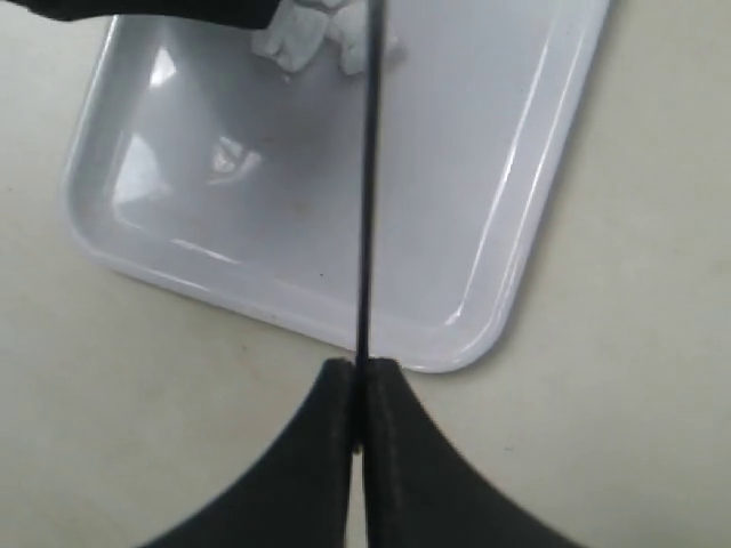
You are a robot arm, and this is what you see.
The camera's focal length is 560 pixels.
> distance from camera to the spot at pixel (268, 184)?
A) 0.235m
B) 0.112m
A
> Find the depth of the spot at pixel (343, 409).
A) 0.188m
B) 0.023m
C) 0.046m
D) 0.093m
D
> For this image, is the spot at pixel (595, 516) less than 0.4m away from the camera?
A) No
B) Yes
B
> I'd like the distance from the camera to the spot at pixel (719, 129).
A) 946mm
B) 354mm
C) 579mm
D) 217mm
D
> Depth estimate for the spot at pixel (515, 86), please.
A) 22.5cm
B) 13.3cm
A
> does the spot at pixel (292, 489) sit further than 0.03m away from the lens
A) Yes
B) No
A
